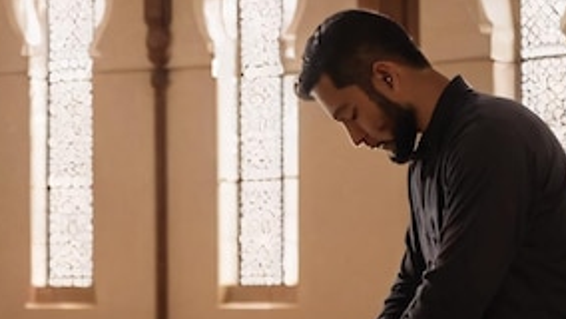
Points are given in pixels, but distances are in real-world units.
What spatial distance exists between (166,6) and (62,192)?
179 cm

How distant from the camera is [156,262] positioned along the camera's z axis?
1310 centimetres

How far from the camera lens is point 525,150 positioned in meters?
4.99

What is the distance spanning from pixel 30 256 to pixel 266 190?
79.1 inches

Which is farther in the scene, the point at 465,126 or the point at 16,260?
the point at 16,260

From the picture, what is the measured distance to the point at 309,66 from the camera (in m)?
5.14

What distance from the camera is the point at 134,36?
43.5 ft

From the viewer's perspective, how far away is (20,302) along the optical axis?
13364 millimetres

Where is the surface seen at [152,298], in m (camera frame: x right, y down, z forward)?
(-1.05, 1.11, 13.11)

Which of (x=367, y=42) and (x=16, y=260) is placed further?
(x=16, y=260)

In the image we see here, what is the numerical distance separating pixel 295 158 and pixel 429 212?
26.3 ft

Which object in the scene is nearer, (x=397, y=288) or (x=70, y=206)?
(x=397, y=288)

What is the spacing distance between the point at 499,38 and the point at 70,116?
366 cm

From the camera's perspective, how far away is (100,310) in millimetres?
13211

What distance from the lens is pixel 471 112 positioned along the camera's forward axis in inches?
201

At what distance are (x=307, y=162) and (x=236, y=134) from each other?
903 millimetres

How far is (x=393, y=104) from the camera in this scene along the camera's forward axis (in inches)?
204

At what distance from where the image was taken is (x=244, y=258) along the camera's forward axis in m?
13.3

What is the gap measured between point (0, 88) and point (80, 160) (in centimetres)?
89

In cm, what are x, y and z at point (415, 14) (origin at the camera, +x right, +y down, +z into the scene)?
(99, -108, 1243)

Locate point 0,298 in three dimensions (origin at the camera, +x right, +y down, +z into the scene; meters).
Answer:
(-2.32, 1.14, 13.39)
